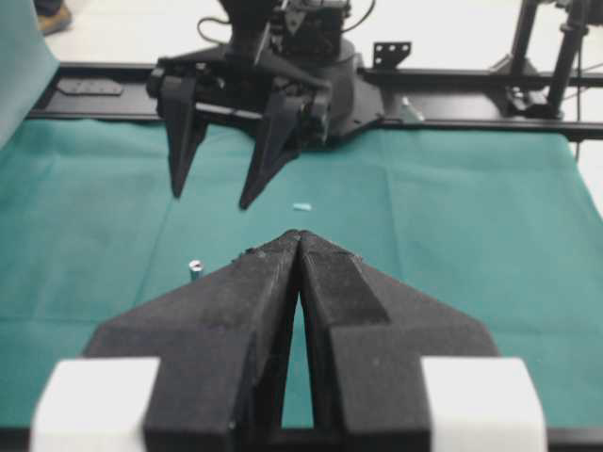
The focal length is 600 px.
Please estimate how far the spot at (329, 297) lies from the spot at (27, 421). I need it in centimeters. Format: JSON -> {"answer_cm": 40.7}
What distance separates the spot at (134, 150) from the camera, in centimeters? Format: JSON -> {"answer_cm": 70.6}
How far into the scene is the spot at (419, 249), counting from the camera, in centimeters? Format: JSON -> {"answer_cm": 56.9}
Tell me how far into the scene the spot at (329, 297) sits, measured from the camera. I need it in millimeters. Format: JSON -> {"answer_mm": 71}
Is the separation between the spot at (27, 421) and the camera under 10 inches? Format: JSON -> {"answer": false}
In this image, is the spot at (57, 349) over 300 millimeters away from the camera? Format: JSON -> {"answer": true}
